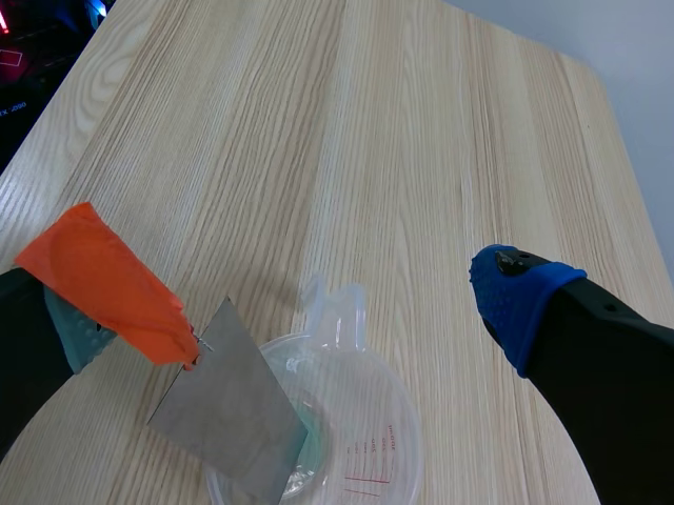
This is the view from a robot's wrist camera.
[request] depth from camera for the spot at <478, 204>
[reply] 0.394 m
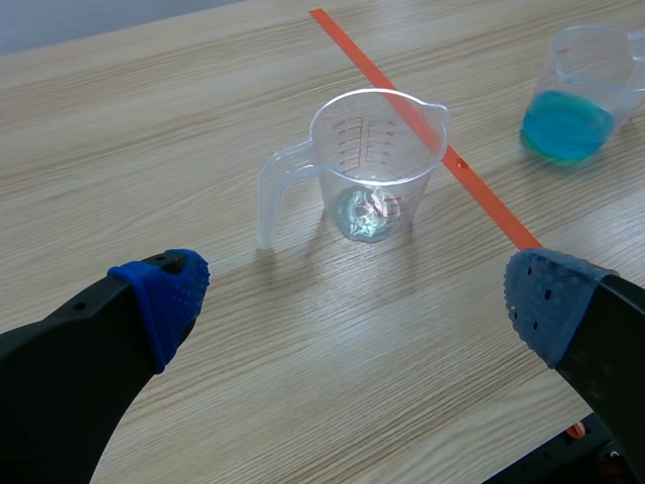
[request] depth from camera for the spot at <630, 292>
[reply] 0.076 m
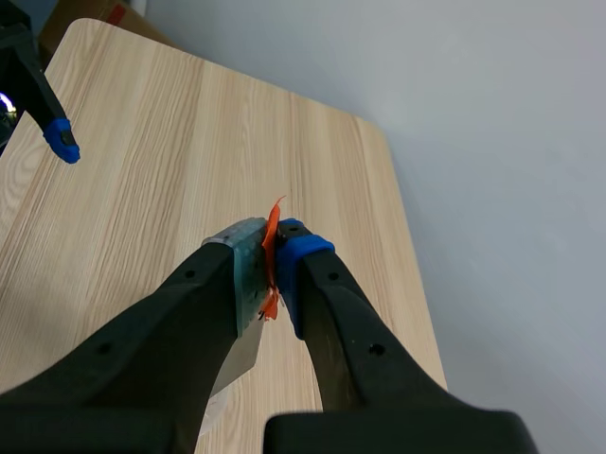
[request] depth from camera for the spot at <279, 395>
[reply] 0.420 m
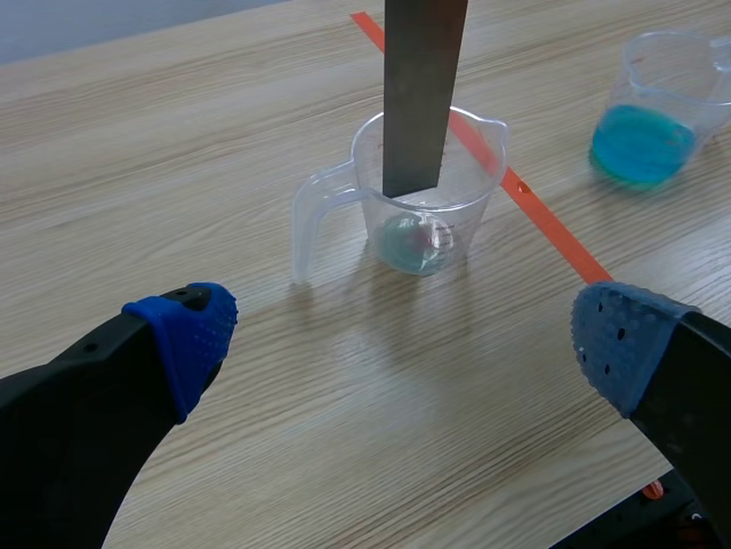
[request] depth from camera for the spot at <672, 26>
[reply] 0.512 m
